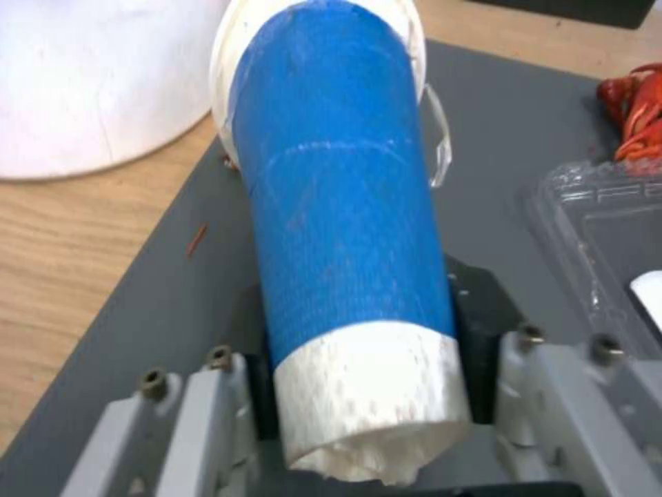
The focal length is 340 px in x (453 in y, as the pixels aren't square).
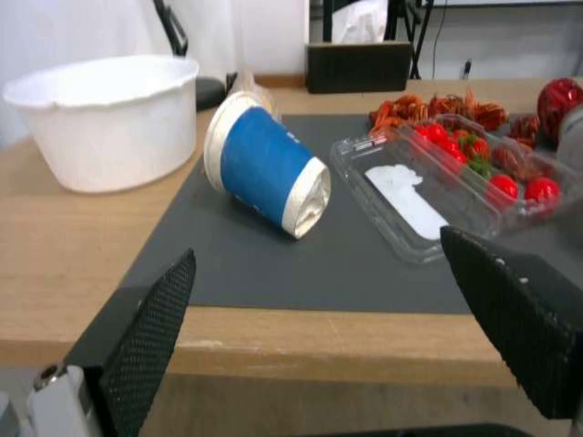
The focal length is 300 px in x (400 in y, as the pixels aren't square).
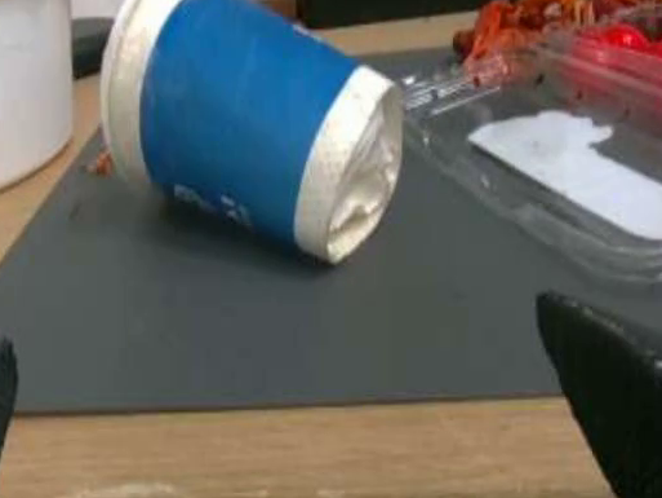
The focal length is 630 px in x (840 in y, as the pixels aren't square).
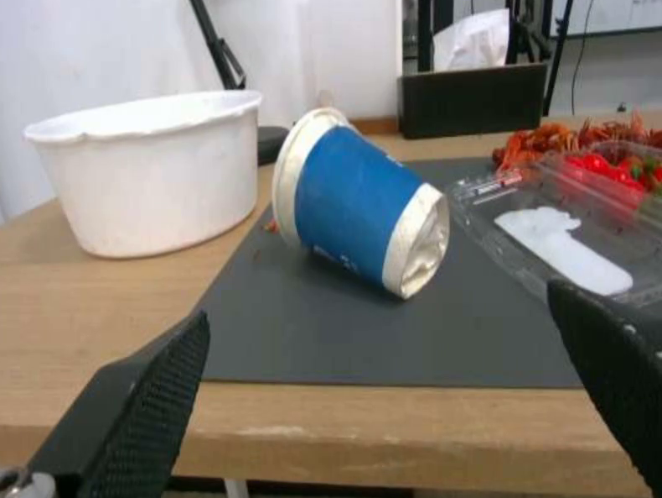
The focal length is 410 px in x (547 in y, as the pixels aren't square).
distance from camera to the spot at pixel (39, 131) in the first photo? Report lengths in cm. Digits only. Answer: 15.5
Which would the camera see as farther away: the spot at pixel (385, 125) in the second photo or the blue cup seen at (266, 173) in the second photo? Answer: spot at pixel (385, 125) in the second photo
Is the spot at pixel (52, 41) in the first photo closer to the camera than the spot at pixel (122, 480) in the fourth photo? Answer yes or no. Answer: No
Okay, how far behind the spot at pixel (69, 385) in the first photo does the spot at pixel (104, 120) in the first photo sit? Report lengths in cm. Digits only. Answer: 4.6
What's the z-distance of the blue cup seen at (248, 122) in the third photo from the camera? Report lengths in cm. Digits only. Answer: 24.6
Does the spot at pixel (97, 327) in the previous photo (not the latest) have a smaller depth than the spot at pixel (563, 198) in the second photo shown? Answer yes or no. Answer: Yes
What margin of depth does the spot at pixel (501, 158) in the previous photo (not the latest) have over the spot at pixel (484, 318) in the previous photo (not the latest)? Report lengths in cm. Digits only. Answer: 11.0
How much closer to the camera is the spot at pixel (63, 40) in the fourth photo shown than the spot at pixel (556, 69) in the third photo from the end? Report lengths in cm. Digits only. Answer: 167.3
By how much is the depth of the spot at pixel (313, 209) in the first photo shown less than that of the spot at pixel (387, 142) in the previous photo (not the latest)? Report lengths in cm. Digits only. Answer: 18.8
